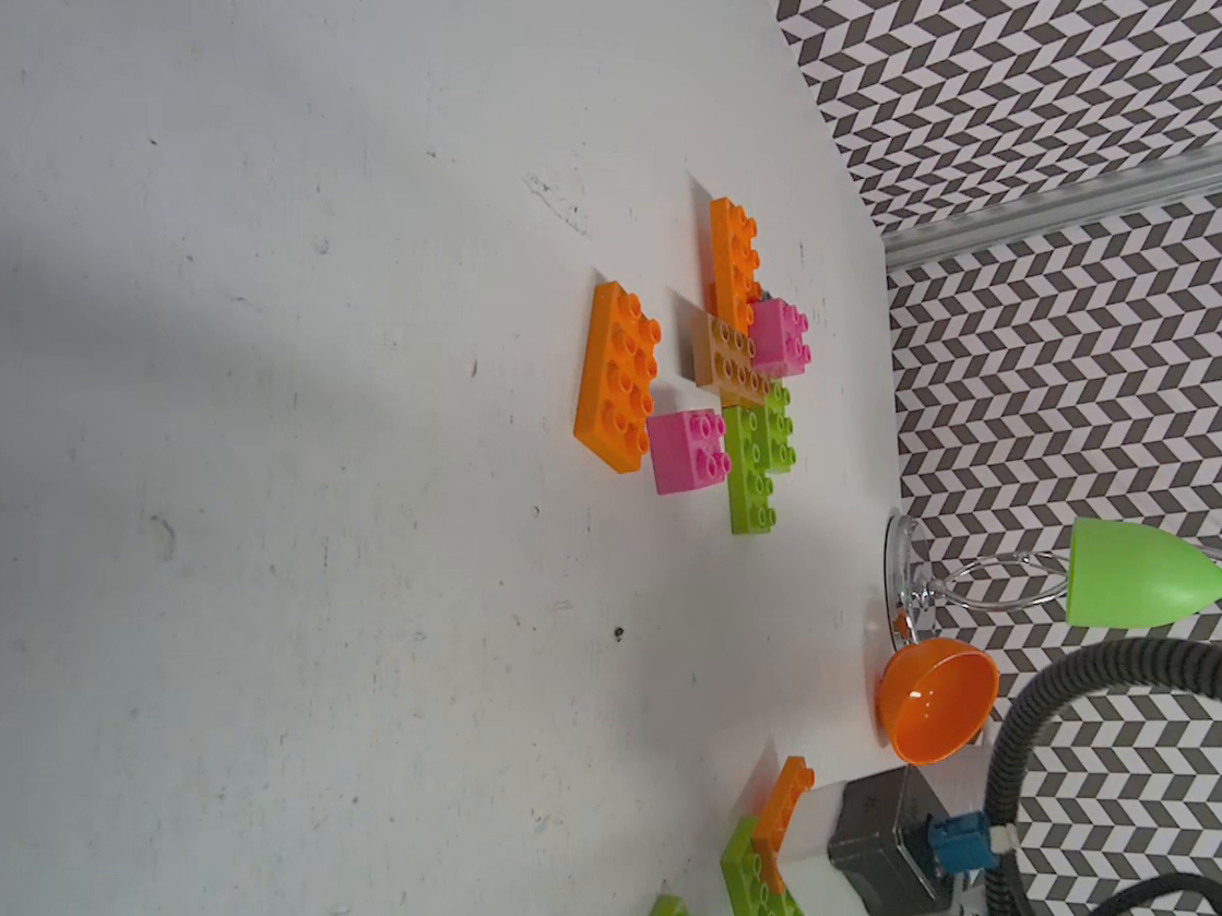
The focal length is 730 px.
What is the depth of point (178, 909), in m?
0.141
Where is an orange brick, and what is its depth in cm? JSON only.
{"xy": [619, 371], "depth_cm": 27.9}
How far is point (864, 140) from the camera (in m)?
0.721
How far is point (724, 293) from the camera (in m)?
0.377
